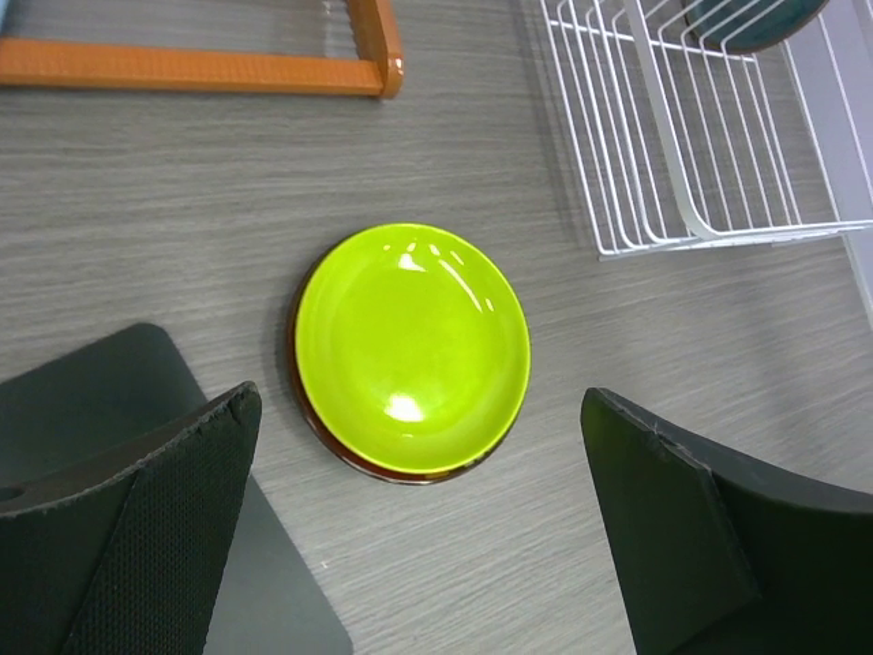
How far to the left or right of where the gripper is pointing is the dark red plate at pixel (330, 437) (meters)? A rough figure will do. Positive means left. 0.05
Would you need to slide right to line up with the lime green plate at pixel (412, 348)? nope
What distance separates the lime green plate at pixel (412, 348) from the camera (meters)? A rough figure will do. 0.33
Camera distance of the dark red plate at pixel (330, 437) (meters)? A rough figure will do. 0.29
